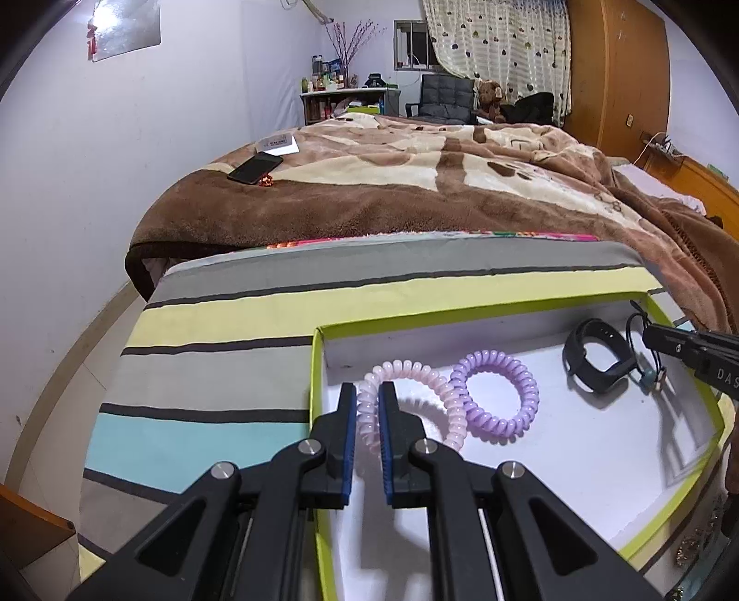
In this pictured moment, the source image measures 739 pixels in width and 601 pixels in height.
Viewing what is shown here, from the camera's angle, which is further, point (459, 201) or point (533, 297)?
point (459, 201)

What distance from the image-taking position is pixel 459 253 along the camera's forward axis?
23.4 centimetres

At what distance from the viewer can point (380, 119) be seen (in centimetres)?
114.1

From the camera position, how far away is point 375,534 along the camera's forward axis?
96mm

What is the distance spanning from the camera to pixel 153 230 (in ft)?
1.522

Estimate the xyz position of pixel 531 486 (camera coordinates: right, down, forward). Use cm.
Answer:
(4.1, 4.1, 5.2)

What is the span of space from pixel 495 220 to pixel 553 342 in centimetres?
35.1

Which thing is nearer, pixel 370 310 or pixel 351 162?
pixel 370 310

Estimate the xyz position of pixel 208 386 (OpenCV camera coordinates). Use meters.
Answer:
(-0.095, 0.041, 0.150)

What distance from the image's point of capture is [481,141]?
0.890 meters

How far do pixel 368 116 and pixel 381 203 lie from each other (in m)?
1.097

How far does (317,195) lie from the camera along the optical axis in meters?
0.481

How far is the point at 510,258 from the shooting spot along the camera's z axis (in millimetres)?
230

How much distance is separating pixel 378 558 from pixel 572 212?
0.690 metres

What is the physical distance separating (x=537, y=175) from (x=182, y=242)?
3.028 ft

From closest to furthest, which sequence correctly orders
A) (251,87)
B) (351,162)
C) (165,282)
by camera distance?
1. (165,282)
2. (351,162)
3. (251,87)

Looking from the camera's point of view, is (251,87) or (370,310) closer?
(370,310)

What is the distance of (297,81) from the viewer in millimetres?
1651

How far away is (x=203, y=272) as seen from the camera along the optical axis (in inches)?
9.05

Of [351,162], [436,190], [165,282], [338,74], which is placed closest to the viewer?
[165,282]

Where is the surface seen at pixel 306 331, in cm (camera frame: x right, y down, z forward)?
(-3.8, 0.9, 18.1)

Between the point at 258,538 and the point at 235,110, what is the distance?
6.358ft

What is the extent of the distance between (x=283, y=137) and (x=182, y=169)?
842 mm
